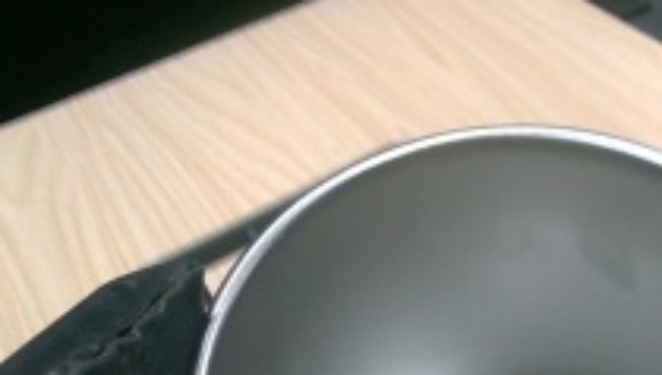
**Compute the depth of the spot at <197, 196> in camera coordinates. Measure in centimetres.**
The camera is 37.9 cm from the spot at <197, 196>.

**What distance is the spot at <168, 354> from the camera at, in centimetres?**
Roughly 8.1 cm.

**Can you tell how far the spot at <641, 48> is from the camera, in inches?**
The spot at <641, 48> sits about 15.7 in away.

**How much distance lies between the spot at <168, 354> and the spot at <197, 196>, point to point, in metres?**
I get 0.303 m.

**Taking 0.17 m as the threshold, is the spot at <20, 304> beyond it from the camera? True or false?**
True.

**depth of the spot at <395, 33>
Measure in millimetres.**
457 mm or so.

